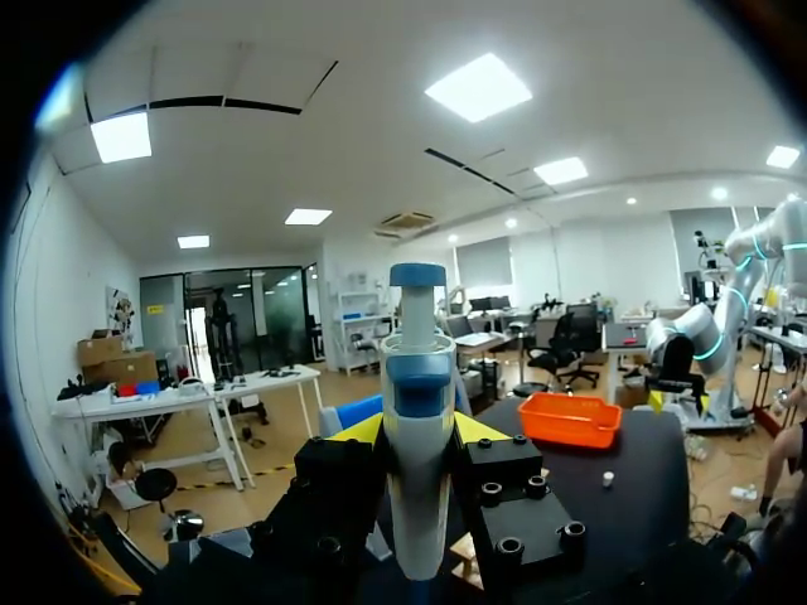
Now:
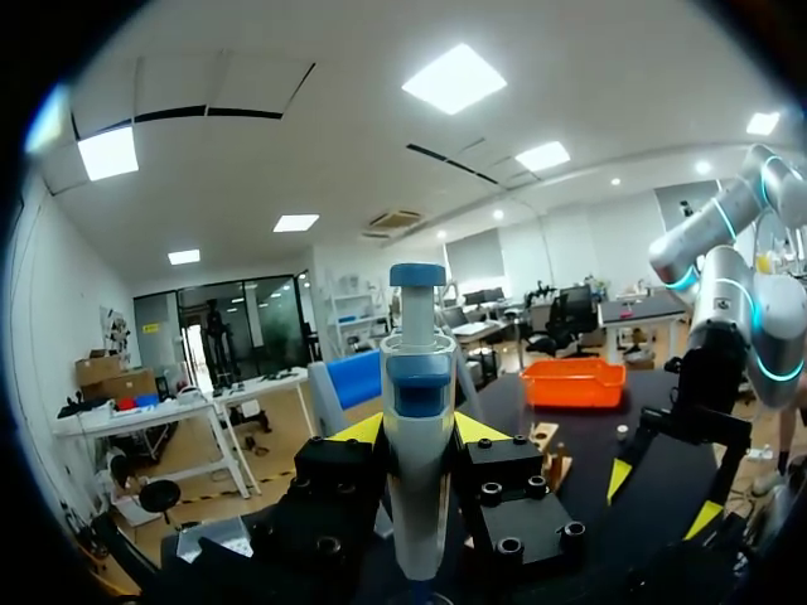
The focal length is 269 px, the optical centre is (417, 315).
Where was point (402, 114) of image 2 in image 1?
[423, 118]
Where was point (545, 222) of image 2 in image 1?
[557, 235]
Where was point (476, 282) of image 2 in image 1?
[483, 289]
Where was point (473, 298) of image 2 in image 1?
[479, 304]
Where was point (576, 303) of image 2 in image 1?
[582, 319]
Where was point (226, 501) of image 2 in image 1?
[220, 491]
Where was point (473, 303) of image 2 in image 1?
[478, 309]
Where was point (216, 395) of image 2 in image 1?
[217, 388]
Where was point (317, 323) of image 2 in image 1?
[321, 316]
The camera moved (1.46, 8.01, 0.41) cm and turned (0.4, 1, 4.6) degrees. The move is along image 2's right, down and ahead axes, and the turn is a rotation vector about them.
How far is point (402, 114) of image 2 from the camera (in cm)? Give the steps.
Same point in image 1: (423, 118)
Lens distortion: too large to triangulate
Depth ≈ 173.0 cm
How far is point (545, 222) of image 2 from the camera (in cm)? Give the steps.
Same point in image 1: (557, 235)
Lens distortion: too large to triangulate
Depth ≈ 477.3 cm
